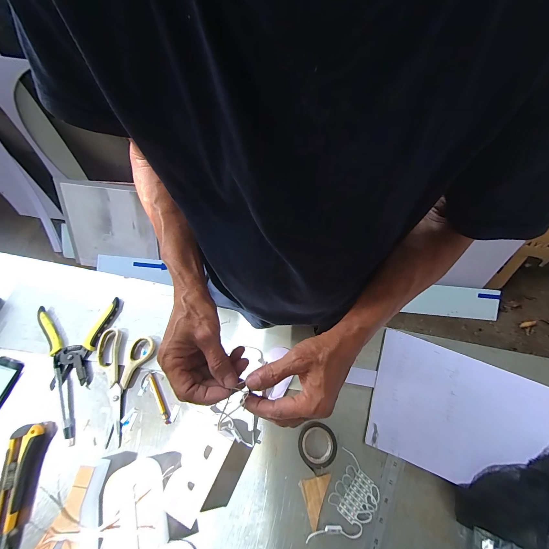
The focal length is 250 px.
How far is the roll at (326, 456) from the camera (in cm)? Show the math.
Opposite edges: (317, 421), (317, 473)
Physical size across the line of sight ~ 8.3 cm
Size in pixels = 473 - 421 = 52 px
Distance from the camera = focal length * physical size / size in pixels = 250 * 8.3 / 52 = 39.9 cm
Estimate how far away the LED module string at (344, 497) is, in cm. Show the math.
Opposite edges: (344, 447), (306, 543)
Physical size across the line of sight ~ 15.3 cm
Size in pixels = sqrt((344 - 306)**2 + (543 - 447)**2) = 103 px
Distance from the camera = focal length * physical size / size in pixels = 250 * 15.3 / 103 = 37.1 cm
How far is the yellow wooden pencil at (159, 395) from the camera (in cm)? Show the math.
Opposite edges: (149, 372), (169, 423)
Physical size across the line of sight ~ 9.5 cm
Size in pixels = sqrt((169 - 149)**2 + (423 - 372)**2) = 55 px
Distance from the camera = focal length * physical size / size in pixels = 250 * 9.5 / 55 = 43.2 cm
